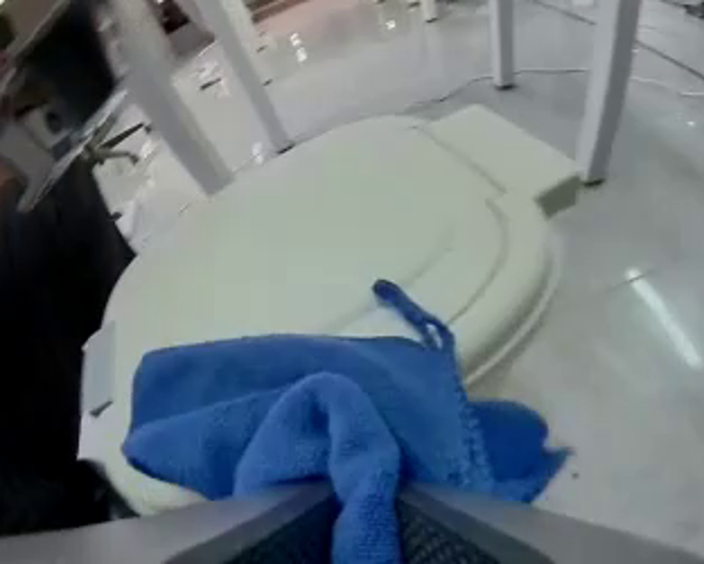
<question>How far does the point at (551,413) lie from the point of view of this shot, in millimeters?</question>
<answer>425</answer>
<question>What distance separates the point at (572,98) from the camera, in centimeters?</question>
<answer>82.1</answer>
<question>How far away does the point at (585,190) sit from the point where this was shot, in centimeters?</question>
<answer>62.6</answer>
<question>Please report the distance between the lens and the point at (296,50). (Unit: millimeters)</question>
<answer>1797</answer>
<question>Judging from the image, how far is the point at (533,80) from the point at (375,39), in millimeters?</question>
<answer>937</answer>
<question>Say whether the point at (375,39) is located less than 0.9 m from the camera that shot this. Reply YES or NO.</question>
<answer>NO</answer>
